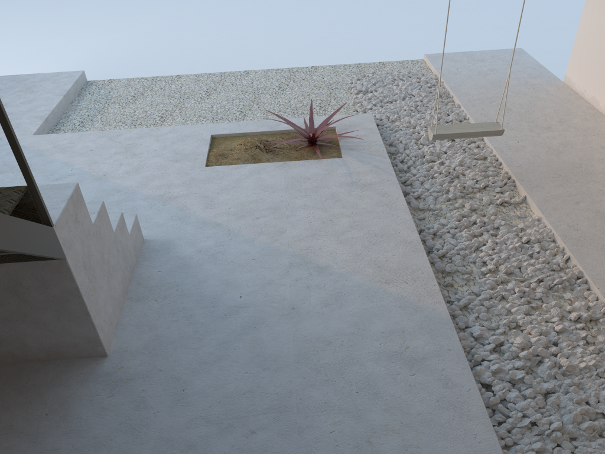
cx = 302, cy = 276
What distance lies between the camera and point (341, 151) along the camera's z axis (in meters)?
3.93

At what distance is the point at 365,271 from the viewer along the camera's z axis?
2831 millimetres

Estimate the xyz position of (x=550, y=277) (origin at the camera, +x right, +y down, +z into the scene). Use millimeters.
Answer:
(1353, 7, 2840)

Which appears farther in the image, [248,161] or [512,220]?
[248,161]

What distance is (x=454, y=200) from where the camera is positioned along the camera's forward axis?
3539 millimetres

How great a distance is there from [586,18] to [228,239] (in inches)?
149

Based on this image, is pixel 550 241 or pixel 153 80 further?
pixel 153 80

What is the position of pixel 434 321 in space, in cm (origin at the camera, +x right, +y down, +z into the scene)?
(64, 22, 252)

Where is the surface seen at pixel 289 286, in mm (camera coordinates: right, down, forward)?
(-67, 53, 2767)

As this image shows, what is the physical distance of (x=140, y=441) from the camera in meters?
2.08

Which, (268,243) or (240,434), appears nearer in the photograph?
(240,434)

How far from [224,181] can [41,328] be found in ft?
5.69

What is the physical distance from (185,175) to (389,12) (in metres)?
7.79

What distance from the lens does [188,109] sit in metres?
4.98

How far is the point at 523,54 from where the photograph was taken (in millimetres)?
5587

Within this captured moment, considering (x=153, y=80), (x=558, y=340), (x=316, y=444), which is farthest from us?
(x=153, y=80)

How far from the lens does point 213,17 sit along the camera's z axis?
1009 cm

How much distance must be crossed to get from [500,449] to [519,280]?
1165 millimetres

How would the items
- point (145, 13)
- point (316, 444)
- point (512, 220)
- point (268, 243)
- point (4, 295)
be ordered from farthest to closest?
point (145, 13)
point (512, 220)
point (268, 243)
point (4, 295)
point (316, 444)

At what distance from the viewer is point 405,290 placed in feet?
8.85

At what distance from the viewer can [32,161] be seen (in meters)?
4.03

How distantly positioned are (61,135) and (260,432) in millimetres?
3450

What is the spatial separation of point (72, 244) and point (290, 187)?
172 centimetres
